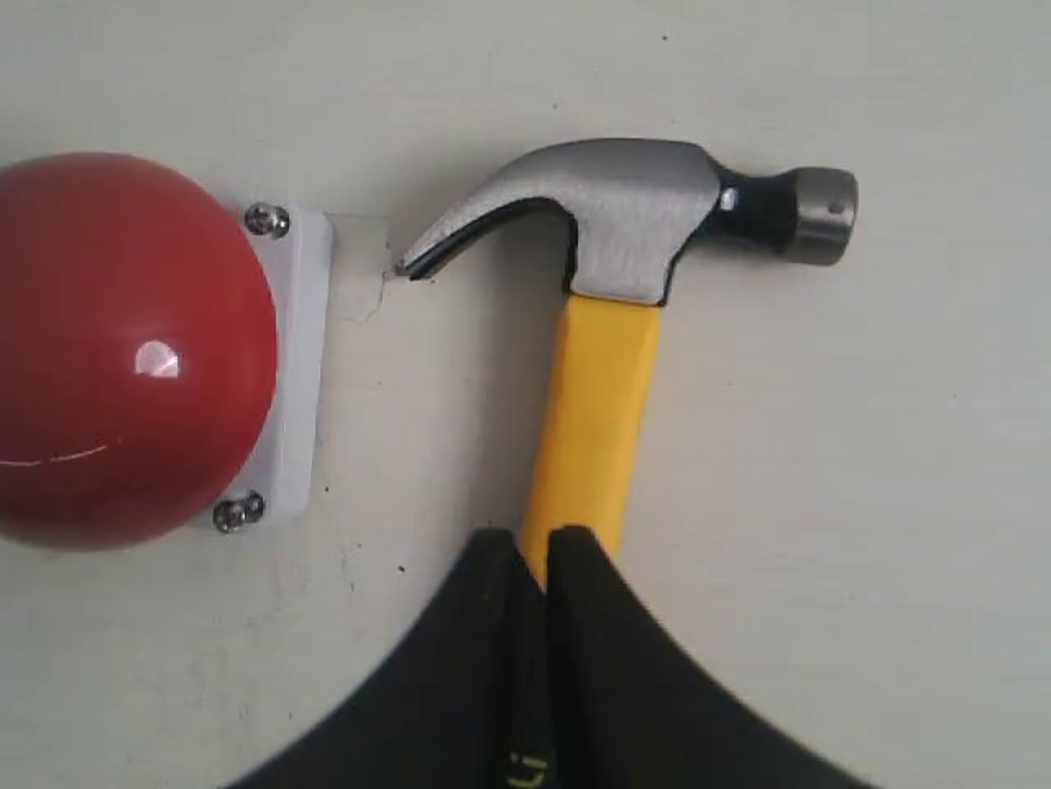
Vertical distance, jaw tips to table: 0.105 meters.
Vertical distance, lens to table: 0.225 meters.
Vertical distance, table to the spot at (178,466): 0.051 meters.
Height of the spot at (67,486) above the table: 0.061 meters.
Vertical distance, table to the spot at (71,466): 0.061 meters.
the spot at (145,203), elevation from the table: 0.055 meters.
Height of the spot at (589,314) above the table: 0.023 meters.
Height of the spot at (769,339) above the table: 0.000 meters.
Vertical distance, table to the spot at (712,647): 0.000 meters.
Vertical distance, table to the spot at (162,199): 0.052 meters.
